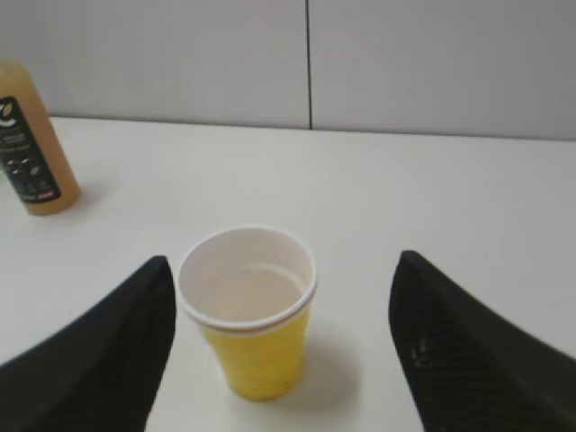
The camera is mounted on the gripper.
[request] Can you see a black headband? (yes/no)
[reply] No
[request] If I'm looking through this camera, how far away is the cup?
[reply] The camera sees the cup at a depth of 0.259 m.
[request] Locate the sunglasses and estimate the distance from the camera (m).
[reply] No sunglasses in view, so I can't say.
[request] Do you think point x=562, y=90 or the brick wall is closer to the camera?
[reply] I don't see a brick wall.
[request] Estimate the true distance between point x=59, y=186 and point x=433, y=323.
[reply] Point x=59, y=186 and point x=433, y=323 sit about 0.373 m from each other.
[request] I want to know how far point x=115, y=80 is from the camera.
[reply] Looking through the camera, point x=115, y=80 is about 0.530 m away.
